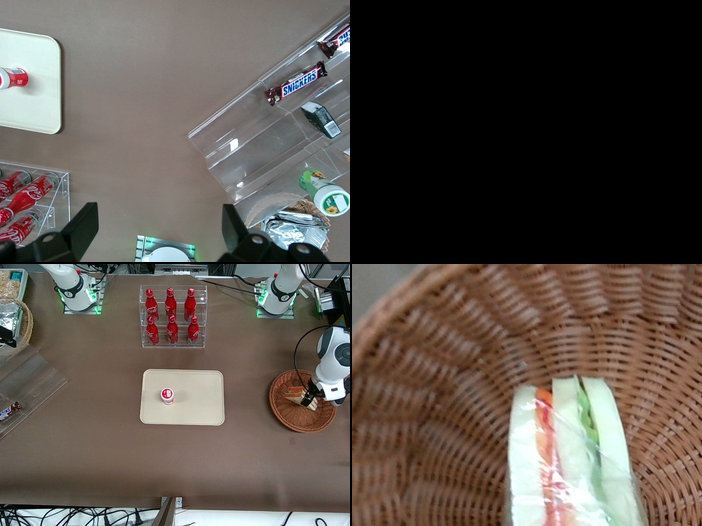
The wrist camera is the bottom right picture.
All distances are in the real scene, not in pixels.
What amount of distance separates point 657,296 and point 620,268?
0.024 metres

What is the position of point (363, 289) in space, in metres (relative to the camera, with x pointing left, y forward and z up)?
(0.100, 0.269, 0.065)

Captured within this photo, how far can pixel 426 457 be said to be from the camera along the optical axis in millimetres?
239

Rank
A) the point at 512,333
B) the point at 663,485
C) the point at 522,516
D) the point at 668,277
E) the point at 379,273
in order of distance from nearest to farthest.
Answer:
the point at 522,516, the point at 668,277, the point at 663,485, the point at 512,333, the point at 379,273

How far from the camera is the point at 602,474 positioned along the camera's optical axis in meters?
0.158

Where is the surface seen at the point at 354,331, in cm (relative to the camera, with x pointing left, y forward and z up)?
(7.9, 20.4, 2.9)

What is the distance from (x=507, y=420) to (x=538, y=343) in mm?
46

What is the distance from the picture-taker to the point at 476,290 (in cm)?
20.6

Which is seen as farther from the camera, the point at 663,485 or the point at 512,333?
the point at 512,333

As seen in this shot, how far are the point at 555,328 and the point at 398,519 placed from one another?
0.138 m

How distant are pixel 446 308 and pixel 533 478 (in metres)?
0.098

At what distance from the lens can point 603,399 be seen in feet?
0.609

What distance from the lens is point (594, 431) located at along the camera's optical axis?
0.172 meters

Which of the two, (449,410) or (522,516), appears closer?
(522,516)

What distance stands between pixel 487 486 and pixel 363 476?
0.064 meters

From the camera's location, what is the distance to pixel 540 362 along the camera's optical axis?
0.742 ft

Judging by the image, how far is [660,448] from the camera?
21.4 centimetres

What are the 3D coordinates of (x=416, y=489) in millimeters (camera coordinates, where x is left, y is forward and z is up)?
(61, 238, -53)

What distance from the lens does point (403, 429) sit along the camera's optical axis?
23.6cm

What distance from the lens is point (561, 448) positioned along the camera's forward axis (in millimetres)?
167

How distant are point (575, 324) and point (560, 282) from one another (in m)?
0.028

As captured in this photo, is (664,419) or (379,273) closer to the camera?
(664,419)

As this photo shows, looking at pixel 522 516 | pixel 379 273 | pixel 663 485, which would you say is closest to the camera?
pixel 522 516
